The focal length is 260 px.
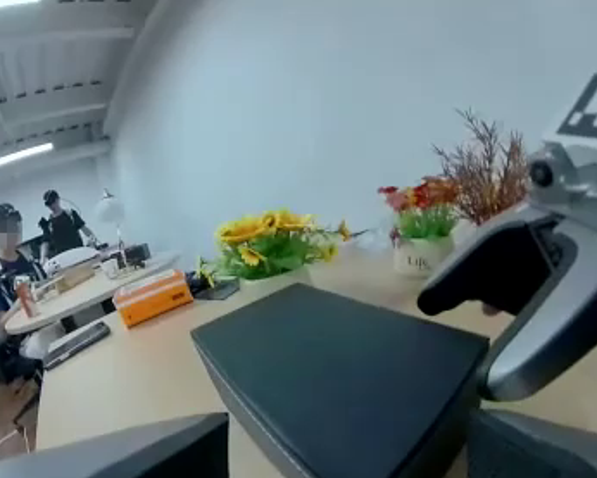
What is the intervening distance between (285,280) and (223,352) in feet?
0.707

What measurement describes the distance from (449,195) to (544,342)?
40.7cm

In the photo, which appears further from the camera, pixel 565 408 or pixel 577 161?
pixel 565 408

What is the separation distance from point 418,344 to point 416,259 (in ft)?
1.133

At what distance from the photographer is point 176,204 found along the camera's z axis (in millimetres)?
2260

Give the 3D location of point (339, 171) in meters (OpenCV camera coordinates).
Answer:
(0.153, -0.268, 1.023)

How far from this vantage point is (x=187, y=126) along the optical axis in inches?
73.03

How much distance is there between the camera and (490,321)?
0.272 metres

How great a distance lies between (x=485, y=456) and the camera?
0.047 metres

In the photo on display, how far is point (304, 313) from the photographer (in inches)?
8.05

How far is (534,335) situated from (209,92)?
1.874 m

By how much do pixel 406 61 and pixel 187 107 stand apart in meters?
1.582

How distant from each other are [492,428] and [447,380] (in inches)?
2.48

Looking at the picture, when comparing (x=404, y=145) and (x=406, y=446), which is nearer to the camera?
(x=406, y=446)

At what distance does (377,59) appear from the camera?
2.611ft

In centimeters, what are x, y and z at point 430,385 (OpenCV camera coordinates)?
(6.4, 7.2, 10.4)

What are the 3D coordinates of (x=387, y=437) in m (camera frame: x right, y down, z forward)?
(0.035, 0.083, 0.084)

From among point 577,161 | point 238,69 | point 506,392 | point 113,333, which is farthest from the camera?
point 238,69

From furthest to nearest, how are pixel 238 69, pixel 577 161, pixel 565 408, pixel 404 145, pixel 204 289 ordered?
1. pixel 238 69
2. pixel 404 145
3. pixel 204 289
4. pixel 565 408
5. pixel 577 161

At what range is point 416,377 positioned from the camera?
112 mm

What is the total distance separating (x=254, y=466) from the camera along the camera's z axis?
163 mm

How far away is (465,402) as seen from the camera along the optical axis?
10.2 centimetres

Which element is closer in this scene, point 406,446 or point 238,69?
point 406,446
